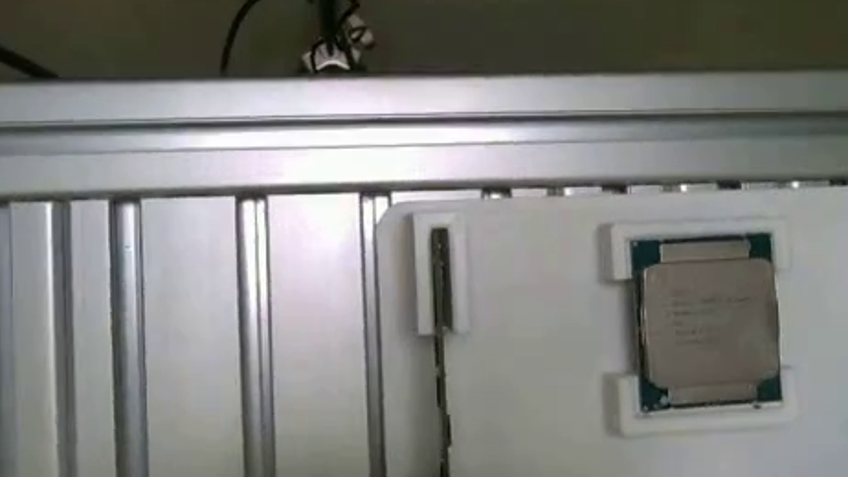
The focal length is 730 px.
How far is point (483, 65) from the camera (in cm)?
110.3
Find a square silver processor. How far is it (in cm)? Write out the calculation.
Position in the image: (709, 310)
Edge pixels: (706, 262), (715, 401)
Size in pixels = √((715 - 706)² + (401 - 262)²) = 139 px
True size ≈ 4.2 cm
Depth = focal length × true size / size in pixels = 730 × 4.2 / 139 = 22.1 cm
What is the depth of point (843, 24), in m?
1.160
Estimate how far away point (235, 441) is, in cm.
22.6
